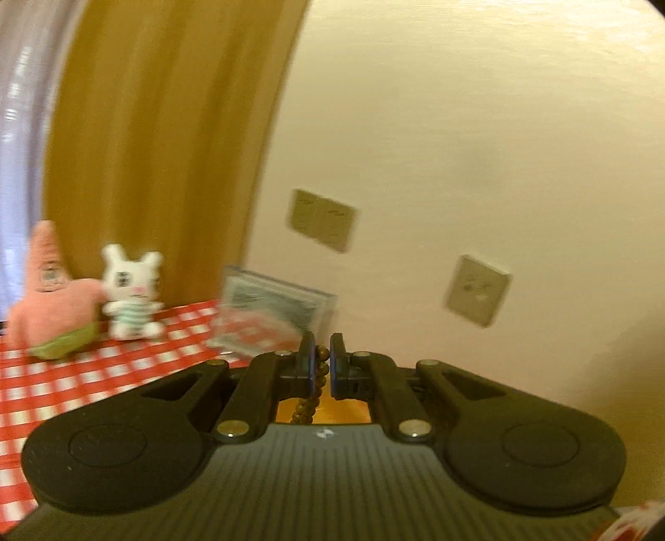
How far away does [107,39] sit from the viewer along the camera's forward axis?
33.1cm

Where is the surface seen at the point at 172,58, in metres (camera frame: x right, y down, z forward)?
(-0.290, -0.390, 0.444)

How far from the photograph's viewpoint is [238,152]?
0.660m

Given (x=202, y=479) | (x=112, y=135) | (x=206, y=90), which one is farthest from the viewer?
(x=206, y=90)

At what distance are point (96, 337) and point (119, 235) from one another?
0.213 meters

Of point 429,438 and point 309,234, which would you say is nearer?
point 429,438

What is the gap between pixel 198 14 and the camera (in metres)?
0.428

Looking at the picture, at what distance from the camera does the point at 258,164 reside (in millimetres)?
716

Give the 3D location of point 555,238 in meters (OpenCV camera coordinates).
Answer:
(0.320, -0.034, 0.341)

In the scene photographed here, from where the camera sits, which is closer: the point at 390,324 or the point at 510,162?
the point at 510,162

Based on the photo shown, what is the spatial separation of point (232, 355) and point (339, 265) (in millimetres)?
280

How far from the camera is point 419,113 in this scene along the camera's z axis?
458mm

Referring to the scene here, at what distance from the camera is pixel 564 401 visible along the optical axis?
327 mm

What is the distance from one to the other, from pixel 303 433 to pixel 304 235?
0.603 metres

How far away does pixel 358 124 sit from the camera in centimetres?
53.8

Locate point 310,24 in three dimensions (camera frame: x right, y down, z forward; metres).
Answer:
(-0.033, -0.578, 0.587)

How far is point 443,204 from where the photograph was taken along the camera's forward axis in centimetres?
45.2

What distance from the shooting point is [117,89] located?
0.399m

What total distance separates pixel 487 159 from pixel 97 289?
705 millimetres

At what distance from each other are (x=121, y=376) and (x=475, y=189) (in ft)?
2.174

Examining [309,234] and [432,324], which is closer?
[432,324]

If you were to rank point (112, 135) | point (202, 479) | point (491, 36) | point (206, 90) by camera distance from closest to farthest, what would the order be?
point (202, 479)
point (491, 36)
point (112, 135)
point (206, 90)

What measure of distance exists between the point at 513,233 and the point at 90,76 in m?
0.734
